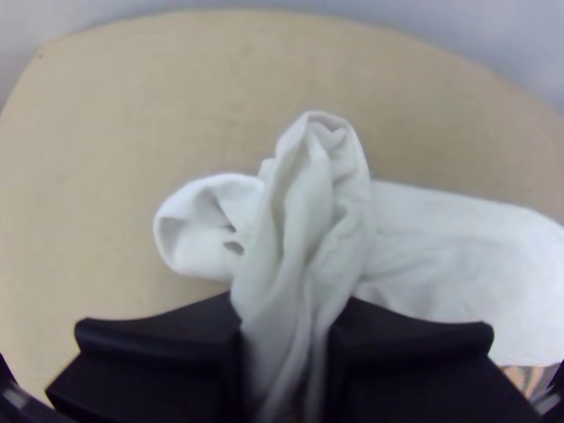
Depth check: is the point at 428,214 in front of the point at 502,135 from the camera's point of view?
A: No
B: Yes
B: Yes
I need to know: is the point at 453,292 over 70 millimetres from the camera?
A: Yes
B: No
A: Yes
Give the depth of the point at 222,52 relative to the camera.
A: 344 millimetres
B: 186 millimetres
C: 101 millimetres
D: 55 millimetres
B: 186 millimetres
Determine whether the point at 297,368 or the point at 310,62 is closer to the camera.
A: the point at 310,62
B: the point at 297,368
B: the point at 297,368
What's the depth to the point at 419,12?
A: 420 millimetres
B: 872 millimetres
C: 97 millimetres
D: 202 millimetres
D: 202 millimetres
